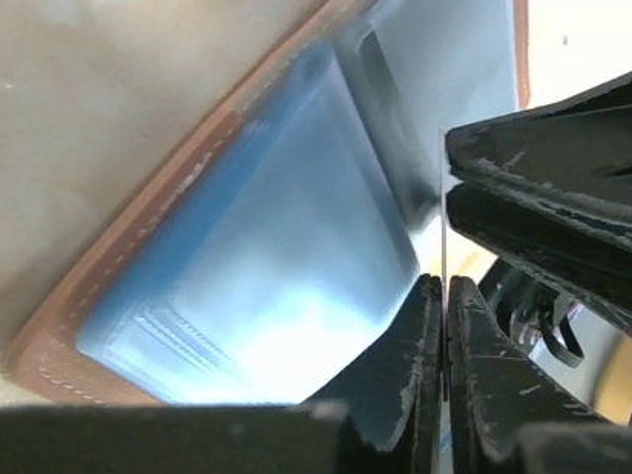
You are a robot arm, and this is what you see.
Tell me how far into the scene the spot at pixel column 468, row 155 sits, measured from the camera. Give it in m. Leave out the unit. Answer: 0.14
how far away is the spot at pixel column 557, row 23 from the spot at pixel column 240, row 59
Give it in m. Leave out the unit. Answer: 0.16
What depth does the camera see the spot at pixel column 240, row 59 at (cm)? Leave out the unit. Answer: 13
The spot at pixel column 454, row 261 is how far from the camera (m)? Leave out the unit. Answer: 0.25
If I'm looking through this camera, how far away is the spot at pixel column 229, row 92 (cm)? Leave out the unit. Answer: 13
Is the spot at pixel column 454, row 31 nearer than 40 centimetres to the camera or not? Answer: yes
